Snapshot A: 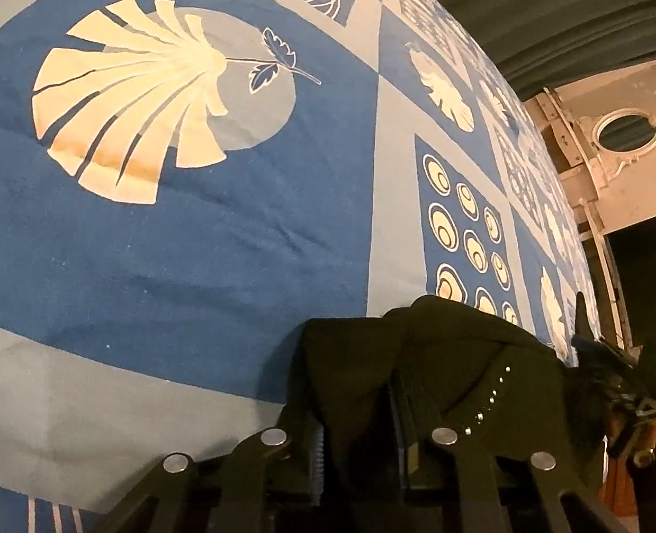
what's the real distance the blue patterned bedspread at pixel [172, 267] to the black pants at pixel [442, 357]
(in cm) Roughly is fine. 12 cm
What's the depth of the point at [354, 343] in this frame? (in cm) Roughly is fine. 11 cm
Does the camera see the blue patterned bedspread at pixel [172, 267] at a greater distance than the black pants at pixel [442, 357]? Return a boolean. false
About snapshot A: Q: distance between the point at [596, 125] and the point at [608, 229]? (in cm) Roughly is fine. 112 cm
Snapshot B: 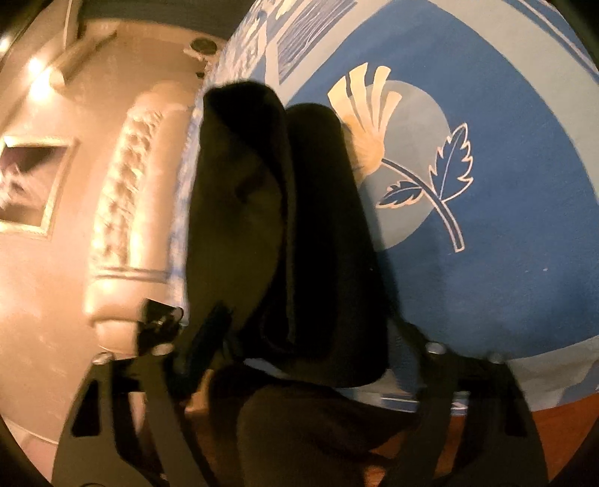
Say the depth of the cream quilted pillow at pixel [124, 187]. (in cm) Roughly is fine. 109 cm
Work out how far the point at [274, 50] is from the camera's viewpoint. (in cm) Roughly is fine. 26 cm
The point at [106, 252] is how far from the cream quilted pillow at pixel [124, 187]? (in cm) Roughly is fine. 42 cm
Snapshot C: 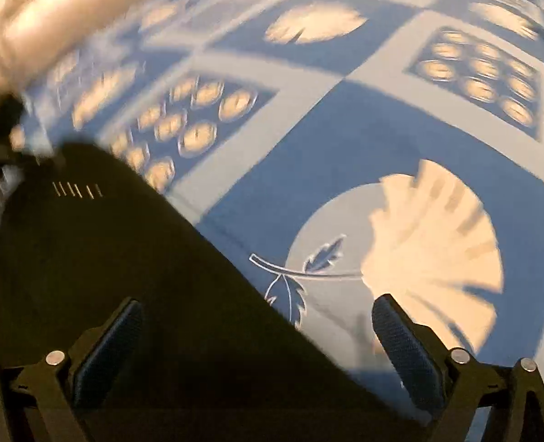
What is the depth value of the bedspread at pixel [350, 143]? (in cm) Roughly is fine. 20 cm
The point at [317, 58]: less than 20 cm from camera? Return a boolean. false
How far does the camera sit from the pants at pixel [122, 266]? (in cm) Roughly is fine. 18 cm
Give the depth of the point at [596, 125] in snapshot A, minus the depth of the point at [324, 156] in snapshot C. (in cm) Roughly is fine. 184 cm
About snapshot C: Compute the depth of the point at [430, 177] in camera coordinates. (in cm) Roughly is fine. 18 cm
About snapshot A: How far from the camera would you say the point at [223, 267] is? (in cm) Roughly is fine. 10 cm
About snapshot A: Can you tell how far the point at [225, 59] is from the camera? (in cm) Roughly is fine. 13 cm
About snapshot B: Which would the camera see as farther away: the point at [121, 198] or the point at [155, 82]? the point at [155, 82]
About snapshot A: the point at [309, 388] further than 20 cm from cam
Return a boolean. false
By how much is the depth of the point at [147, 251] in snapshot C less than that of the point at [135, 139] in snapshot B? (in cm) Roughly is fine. 100 cm
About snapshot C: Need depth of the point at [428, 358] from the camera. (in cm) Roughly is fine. 7 cm
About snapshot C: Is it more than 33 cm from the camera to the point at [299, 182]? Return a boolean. false
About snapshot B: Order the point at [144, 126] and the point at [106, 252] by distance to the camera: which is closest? the point at [106, 252]
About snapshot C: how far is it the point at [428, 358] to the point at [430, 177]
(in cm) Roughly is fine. 14 cm
